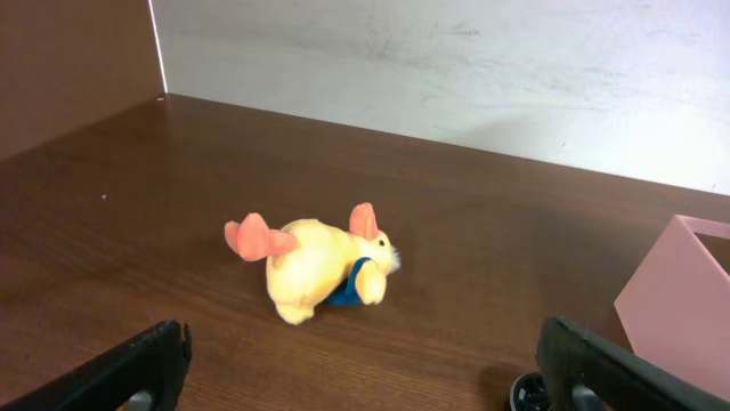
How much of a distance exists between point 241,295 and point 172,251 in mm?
91

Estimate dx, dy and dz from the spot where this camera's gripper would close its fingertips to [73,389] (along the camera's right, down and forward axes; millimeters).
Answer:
(-48, -3, -35)

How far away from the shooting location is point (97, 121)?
1.852 ft

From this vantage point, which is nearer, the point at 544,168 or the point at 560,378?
the point at 560,378

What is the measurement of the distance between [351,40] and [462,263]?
0.39 metres

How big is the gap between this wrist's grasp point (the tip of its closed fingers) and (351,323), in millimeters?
209

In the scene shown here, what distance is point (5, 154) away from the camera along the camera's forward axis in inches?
17.98

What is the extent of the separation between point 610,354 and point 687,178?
0.64 metres

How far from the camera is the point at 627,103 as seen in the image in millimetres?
515

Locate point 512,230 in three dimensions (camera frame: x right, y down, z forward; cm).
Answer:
(16.5, 2.7, 42.2)

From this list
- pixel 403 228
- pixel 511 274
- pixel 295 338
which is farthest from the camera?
pixel 403 228

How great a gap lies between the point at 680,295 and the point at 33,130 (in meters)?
0.72

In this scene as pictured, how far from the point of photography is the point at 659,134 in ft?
1.72

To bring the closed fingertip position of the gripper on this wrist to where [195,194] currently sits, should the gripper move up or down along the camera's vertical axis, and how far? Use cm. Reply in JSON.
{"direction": "up", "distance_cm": 4.7}

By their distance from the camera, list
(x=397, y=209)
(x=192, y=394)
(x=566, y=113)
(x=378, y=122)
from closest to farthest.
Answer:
(x=192, y=394)
(x=397, y=209)
(x=566, y=113)
(x=378, y=122)

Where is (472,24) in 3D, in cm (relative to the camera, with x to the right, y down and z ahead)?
(14.6, -25.4, 51.4)

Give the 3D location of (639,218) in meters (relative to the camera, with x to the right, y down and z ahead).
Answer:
(0.343, 0.015, 0.465)

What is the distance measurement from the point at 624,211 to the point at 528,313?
10.42 inches

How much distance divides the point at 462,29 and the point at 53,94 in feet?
1.87

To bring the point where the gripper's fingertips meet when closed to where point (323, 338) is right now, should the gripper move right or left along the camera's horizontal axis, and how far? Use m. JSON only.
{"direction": "left", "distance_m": 0.033}

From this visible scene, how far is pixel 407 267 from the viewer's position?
0.35 meters

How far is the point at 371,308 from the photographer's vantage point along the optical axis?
310 mm

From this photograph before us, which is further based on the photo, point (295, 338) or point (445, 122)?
point (445, 122)

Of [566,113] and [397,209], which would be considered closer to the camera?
[397,209]

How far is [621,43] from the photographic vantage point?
0.48 meters

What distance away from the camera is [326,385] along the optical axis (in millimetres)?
251

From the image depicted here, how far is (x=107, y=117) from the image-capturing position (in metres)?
0.58
